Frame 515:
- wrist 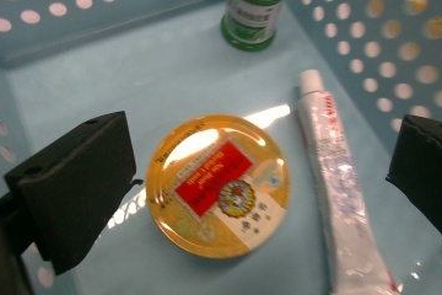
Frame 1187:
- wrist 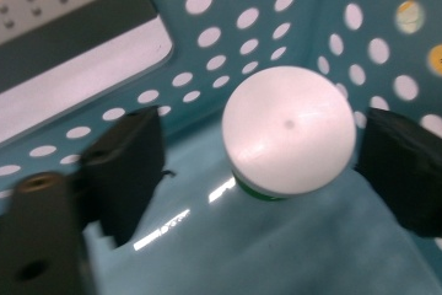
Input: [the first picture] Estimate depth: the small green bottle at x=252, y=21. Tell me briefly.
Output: Approximately 0.161 m.
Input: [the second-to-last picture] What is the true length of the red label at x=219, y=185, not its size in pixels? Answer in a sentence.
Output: It comes to about 0.035 m.
